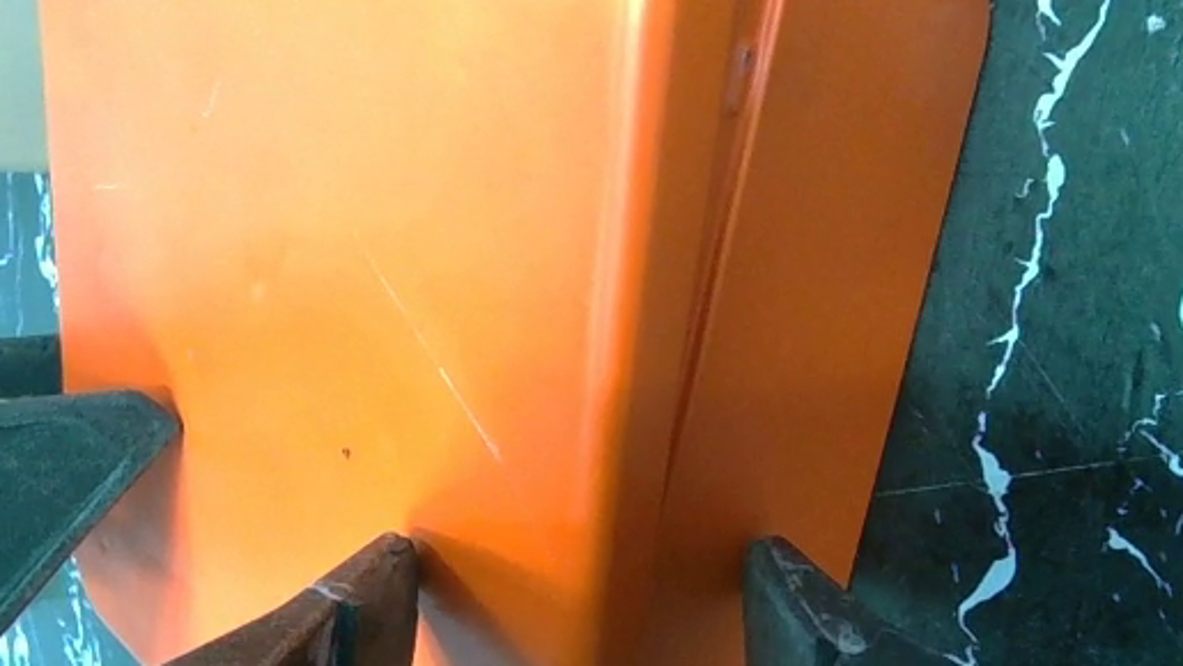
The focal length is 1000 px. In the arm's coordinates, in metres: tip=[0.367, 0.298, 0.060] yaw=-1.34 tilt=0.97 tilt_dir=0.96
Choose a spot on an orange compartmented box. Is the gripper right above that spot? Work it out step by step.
Orange compartmented box: pixel (504, 138)
Going straight down, the gripper lands at: (579, 559)
Error right in the picture ~ 0.008 m, ignoring height (the point only appears left of the landing spot because of the viewpoint)
Error up in the picture ~ 0.059 m
Picture right, in the arm's axes = (cos(yaw), sin(yaw)) = (cos(-1.34), sin(-1.34)) = (0.229, -0.973)
Picture up, in the arm's axes = (-sin(yaw), cos(yaw)) = (0.973, 0.229)
Move = error right * picture right + error up * picture up = 0.008 * (0.229, -0.973) + 0.059 * (0.973, 0.229) = (0.059, 0.006) m
Target = tip + move = (0.367, 0.298) + (0.059, 0.006) = (0.426, 0.304) m
Distance to move = sqrt(0.059**2 + 0.006**2) = 0.059 m
Lined up (within 0.02 m)? 0.059 >= 0.02, so no
